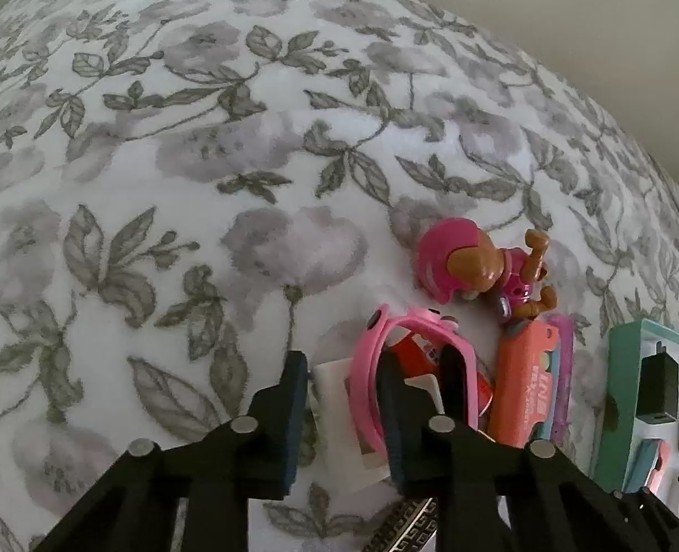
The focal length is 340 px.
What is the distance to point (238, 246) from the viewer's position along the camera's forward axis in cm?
15.4

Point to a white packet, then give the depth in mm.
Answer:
(331, 386), 117 mm

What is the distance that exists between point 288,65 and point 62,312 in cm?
20.4

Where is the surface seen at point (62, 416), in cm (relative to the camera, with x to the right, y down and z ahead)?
(-13.2, 6.7, 11.0)

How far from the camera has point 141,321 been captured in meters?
0.134

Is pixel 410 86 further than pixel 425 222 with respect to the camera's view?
Yes

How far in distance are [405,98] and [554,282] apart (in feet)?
0.514

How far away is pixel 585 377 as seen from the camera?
6.86 inches

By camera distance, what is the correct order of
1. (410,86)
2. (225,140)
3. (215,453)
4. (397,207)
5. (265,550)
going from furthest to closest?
(410,86) > (397,207) > (225,140) > (265,550) > (215,453)

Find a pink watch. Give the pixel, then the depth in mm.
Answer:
(367, 369), 110 mm

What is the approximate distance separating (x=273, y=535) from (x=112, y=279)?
0.140 m

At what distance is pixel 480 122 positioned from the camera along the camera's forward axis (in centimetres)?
20.3

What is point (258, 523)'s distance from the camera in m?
0.118

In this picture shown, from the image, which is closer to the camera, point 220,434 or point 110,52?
point 220,434

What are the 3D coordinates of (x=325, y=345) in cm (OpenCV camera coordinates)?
(-0.6, 3.1, 14.9)

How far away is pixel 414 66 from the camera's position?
0.222 meters

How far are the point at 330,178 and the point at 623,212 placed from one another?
0.262 m

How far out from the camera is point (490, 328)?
168mm

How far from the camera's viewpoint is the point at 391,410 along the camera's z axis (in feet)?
0.291
